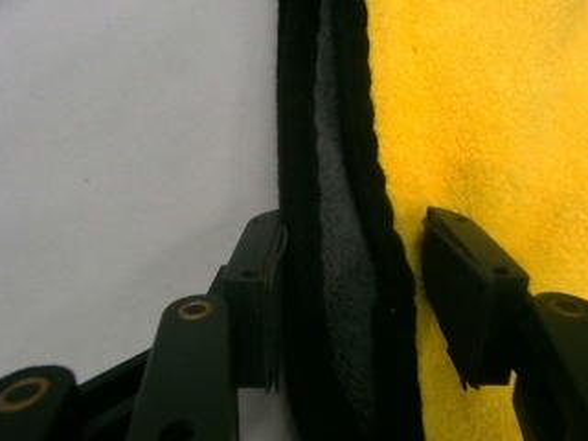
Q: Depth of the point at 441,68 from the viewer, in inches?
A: about 4.6 in
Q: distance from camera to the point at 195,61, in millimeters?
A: about 129 mm
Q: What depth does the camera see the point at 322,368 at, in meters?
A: about 0.085 m
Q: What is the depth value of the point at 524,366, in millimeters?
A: about 65 mm
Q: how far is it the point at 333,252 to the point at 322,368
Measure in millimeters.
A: about 26 mm
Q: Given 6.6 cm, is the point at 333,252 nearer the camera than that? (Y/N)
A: N
